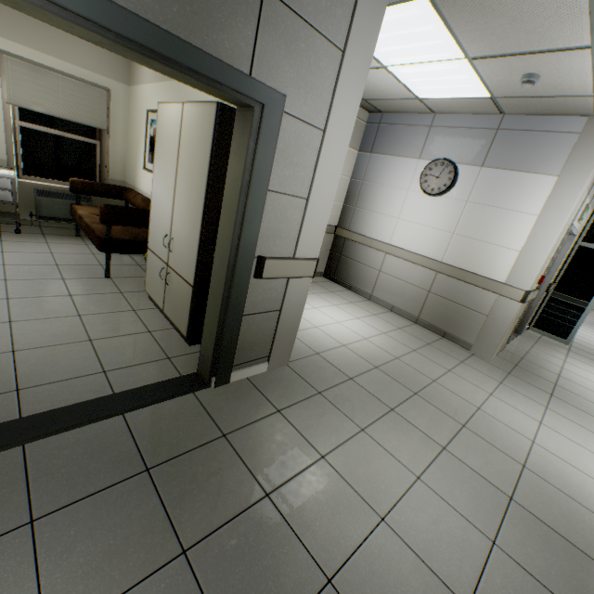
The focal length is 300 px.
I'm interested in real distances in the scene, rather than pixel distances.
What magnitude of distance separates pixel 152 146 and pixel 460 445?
5575 millimetres

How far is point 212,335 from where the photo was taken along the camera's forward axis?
91.8 inches

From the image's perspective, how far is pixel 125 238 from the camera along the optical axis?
3893 mm

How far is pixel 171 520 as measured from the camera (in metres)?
1.51

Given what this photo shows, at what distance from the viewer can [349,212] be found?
19.9 ft

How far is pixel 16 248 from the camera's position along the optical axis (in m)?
4.10

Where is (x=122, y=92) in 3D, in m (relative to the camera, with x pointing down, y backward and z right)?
(-3.58, -5.20, -3.05)

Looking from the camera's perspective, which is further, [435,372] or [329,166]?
[435,372]

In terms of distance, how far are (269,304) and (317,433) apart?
110 centimetres

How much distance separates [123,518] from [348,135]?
2.81 metres

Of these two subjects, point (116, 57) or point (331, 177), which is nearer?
point (331, 177)

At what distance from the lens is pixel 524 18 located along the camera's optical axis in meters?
2.28

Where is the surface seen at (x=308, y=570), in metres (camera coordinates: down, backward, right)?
(1.33, -1.45, 0.06)

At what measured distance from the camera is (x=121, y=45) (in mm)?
1271

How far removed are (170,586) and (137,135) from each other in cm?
598

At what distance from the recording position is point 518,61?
2.84 meters

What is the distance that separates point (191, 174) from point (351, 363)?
8.26 ft

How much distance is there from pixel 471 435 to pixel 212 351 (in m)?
2.44

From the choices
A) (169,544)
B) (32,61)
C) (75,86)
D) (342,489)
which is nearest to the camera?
(169,544)

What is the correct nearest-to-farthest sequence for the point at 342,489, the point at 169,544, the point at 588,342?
the point at 169,544, the point at 342,489, the point at 588,342

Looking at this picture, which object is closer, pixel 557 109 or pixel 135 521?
pixel 135 521

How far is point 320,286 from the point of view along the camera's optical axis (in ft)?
19.5

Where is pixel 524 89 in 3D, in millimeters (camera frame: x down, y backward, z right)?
(-2316, -3316, 2544)
